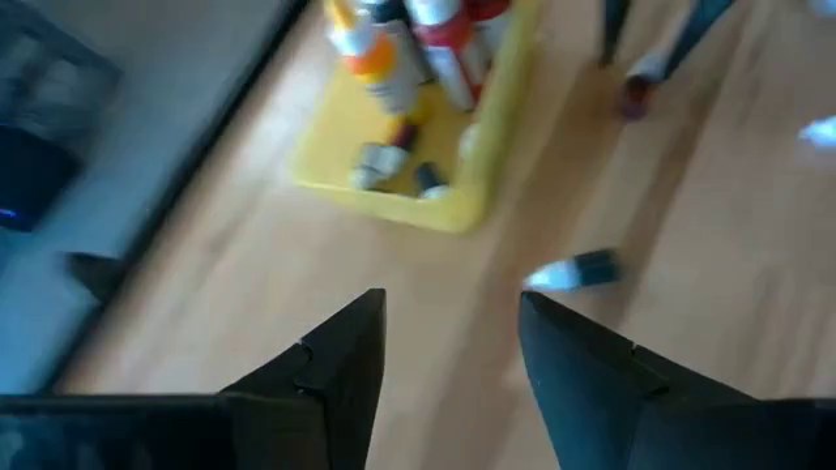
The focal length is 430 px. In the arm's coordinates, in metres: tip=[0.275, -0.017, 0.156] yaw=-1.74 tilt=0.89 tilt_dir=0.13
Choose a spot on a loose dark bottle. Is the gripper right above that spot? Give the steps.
Loose dark bottle: pixel (574, 272)
Where the gripper would land: (534, 396)
Error right in the image ≈ 0.034 m
Error up in the image ≈ 0.065 m
Image right, in the arm's axes = (cos(yaw), sin(yaw)) = (cos(-1.74), sin(-1.74)) = (-0.168, -0.986)
Image up, in the arm's axes = (-sin(yaw), cos(yaw)) = (0.986, -0.168)
Move = error right × image right + error up × image up = 0.034 × (-0.168, -0.986) + 0.065 × (0.986, -0.168) = (0.058, -0.044) m
Goal = tip + move = (0.275, -0.017) + (0.058, -0.044) = (0.333, -0.061) m
Length of the move = √(0.058² + (-0.044)²) = 0.073 m
Lined up (within 0.02 m)? 0.073 ≥ 0.02, so no
